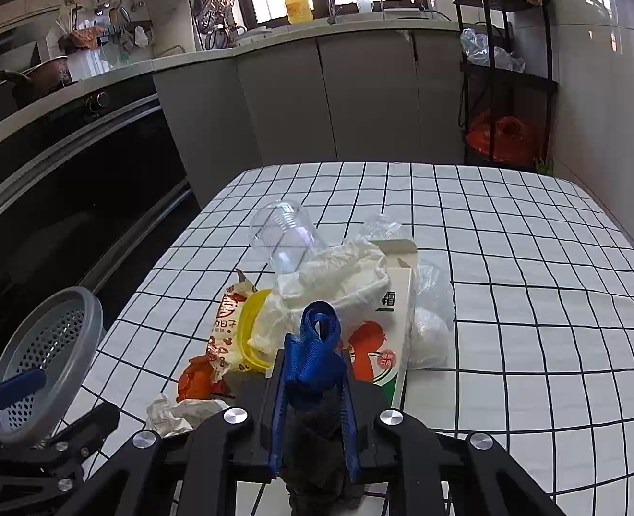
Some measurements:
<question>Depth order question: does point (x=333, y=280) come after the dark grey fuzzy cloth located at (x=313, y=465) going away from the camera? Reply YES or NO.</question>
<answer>YES</answer>
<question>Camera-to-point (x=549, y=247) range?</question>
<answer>270 mm</answer>
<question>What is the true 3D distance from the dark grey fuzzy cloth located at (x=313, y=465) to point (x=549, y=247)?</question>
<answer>339 mm</answer>
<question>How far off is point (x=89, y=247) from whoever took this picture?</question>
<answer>526 mm</answer>
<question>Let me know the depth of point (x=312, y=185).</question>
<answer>469 mm</answer>
